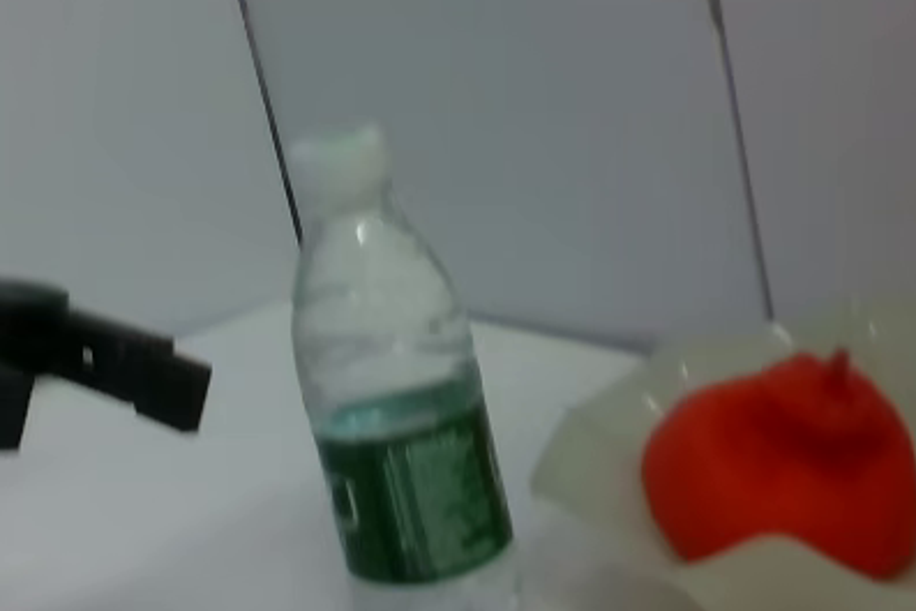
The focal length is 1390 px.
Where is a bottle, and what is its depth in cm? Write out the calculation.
Pixel: (381, 333)
Opposite edges: (309, 412), (478, 375)
Apparent span = sqrt((478 - 309)^2 + (412 - 375)^2) = 173 px
Actual span: about 5.6 cm
Depth = focal length * actual span / apparent span = 1390 * 5.6 / 173 = 45.0 cm
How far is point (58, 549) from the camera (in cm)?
62.4
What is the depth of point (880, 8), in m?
0.535
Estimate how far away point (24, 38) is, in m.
0.871
